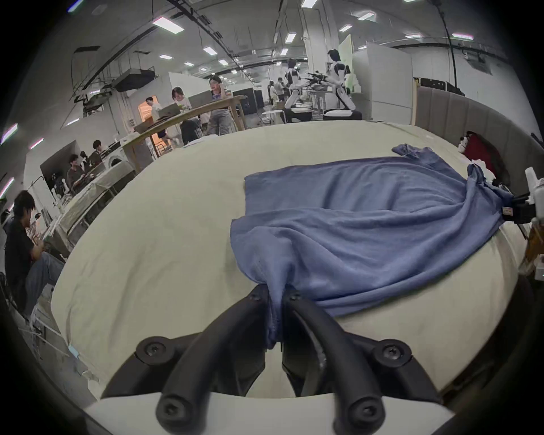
**What is the distance between the camera and the point at (174, 96)? Use m.**
Approximately 1.751 m.

**Which sits closer to the camera, the point at (281, 184) or the point at (398, 291), in this frame?**
The point at (398, 291) is closest.

**What's the distance from my viewpoint to the point at (173, 150)? Use m.**
Roughly 0.986 m.

**Looking at this photo, what's the depth of the point at (147, 287)? Use m.**
Close to 0.175 m.

**Which is farther out, the point at (181, 118) or the point at (204, 319)?**
Probably the point at (181, 118).

**What's the distance between the point at (174, 96) and the point at (204, 319)? Use m.**
roughly 2.973 m

